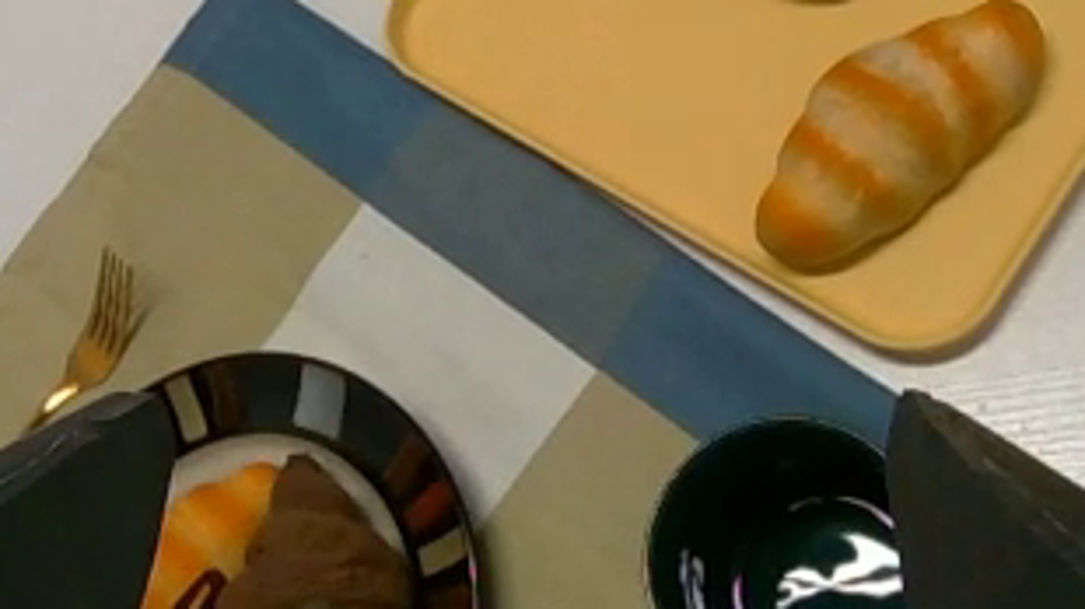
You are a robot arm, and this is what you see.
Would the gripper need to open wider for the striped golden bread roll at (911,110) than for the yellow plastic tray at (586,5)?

no

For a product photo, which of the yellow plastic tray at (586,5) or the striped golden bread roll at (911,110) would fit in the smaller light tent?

the striped golden bread roll

